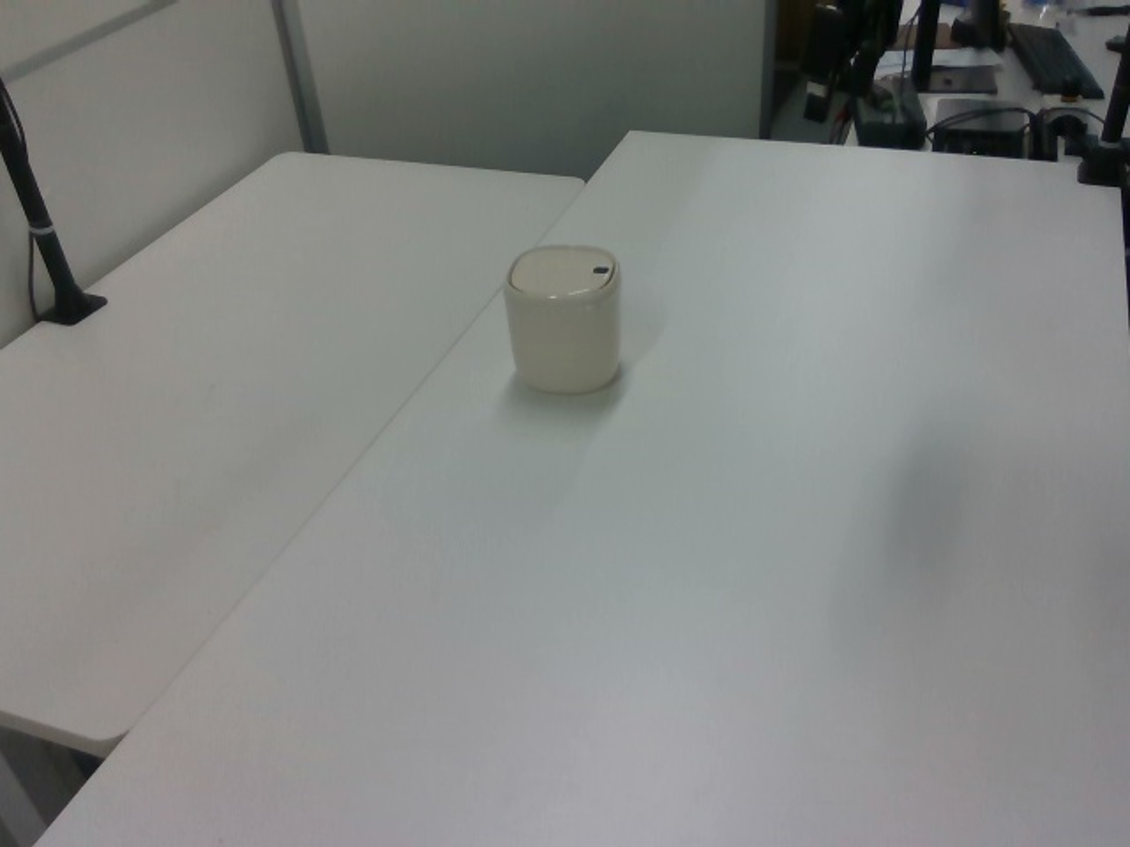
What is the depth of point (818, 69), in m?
0.938
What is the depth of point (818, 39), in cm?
92.8
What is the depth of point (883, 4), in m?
0.975
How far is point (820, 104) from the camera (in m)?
0.969
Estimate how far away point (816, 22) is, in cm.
92.3
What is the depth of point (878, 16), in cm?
96.6
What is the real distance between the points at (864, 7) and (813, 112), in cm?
9.6
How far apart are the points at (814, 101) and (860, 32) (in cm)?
6.8
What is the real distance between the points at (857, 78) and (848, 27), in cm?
10.6
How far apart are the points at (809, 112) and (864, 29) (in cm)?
8.2
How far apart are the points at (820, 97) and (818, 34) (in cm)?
5.9
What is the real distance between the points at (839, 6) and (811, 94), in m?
0.077
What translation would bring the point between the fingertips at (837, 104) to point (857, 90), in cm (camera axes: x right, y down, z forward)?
2.6, -2.2, 2.7
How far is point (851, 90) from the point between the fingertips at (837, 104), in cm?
4.3
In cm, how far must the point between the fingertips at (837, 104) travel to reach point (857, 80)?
4.5
